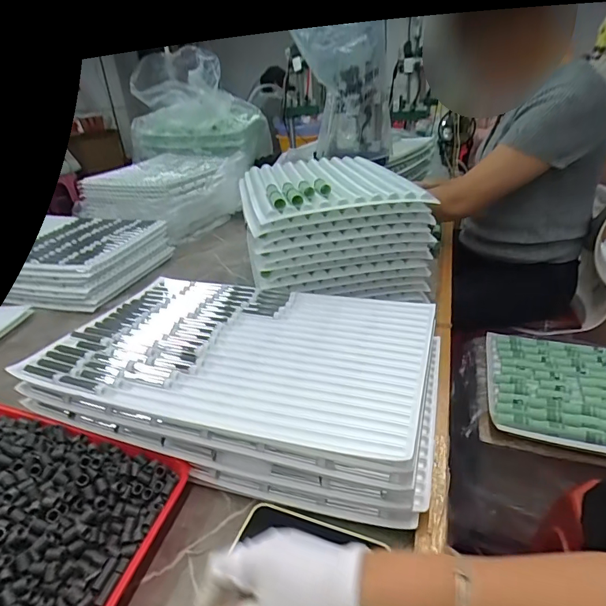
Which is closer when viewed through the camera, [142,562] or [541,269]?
[142,562]

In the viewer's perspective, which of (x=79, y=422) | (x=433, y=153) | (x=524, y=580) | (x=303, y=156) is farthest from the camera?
(x=433, y=153)

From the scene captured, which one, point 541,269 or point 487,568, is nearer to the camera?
point 487,568

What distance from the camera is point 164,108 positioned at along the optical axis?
5.045 ft

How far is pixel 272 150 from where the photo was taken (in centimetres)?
187.5

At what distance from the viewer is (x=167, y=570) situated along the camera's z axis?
0.411 meters

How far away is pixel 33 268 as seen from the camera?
3.044 ft

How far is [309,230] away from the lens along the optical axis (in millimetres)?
701

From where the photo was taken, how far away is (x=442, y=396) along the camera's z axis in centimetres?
58.3

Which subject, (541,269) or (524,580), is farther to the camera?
(541,269)

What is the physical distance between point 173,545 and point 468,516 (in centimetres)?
72.4

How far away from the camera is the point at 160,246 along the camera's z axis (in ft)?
3.725

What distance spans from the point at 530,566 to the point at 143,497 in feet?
1.227

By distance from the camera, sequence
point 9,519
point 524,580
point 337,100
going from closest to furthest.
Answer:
point 524,580
point 9,519
point 337,100

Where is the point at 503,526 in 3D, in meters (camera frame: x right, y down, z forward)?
(0.427, 0.477, 0.895)

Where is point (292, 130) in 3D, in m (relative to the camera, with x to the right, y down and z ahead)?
(-0.051, -0.829, 2.015)

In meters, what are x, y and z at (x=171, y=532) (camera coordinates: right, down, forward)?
(-0.139, 0.242, 0.443)

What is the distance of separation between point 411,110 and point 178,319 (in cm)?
149.5

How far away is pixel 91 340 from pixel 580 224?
1.074m

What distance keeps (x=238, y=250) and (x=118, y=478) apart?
2.544 ft

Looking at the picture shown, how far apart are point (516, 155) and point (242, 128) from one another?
1038 mm

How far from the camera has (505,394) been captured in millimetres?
831

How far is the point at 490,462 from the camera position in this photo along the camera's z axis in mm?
816
